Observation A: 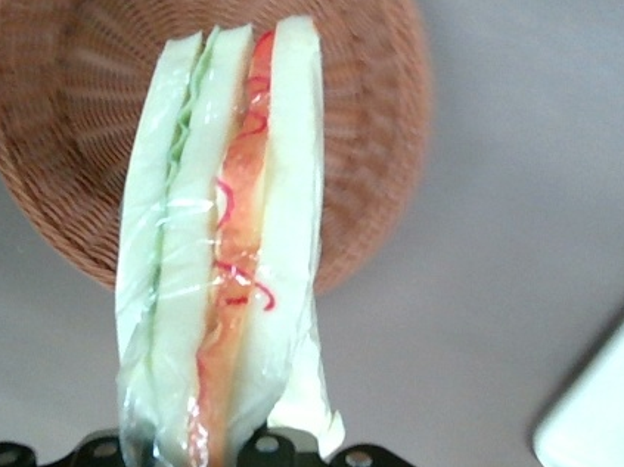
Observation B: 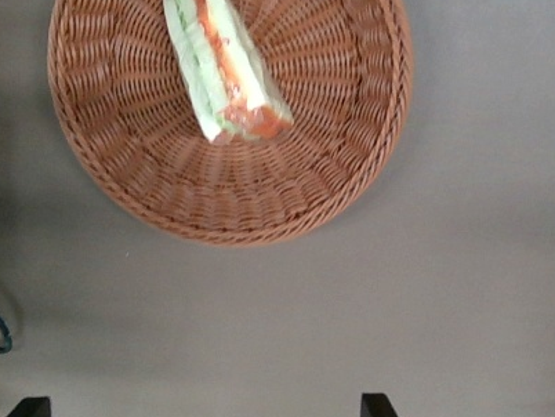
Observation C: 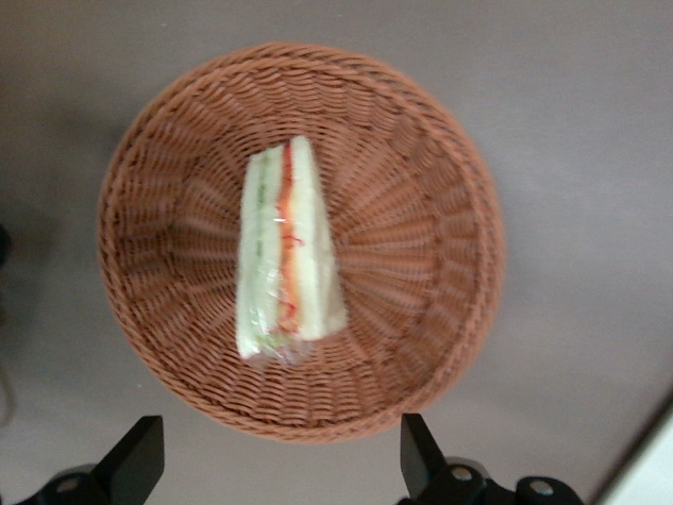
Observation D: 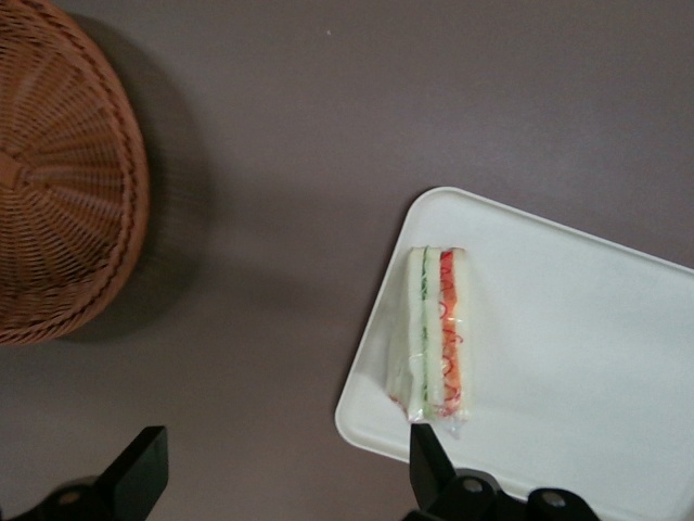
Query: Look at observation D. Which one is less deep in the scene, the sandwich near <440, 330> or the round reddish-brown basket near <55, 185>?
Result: Closer: the sandwich
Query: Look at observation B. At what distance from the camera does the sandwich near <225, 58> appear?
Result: That's 37.8 cm.
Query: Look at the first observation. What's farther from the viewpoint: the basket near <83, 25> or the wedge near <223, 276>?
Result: The basket sits farther back.
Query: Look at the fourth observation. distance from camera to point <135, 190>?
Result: Roughly 31.9 cm from the viewpoint.
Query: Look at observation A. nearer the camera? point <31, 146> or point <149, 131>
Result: It's point <149, 131>.
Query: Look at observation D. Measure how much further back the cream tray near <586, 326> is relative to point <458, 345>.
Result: By about 6.7 cm.
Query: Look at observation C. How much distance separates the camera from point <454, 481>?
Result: I'd estimate 9.9 cm.
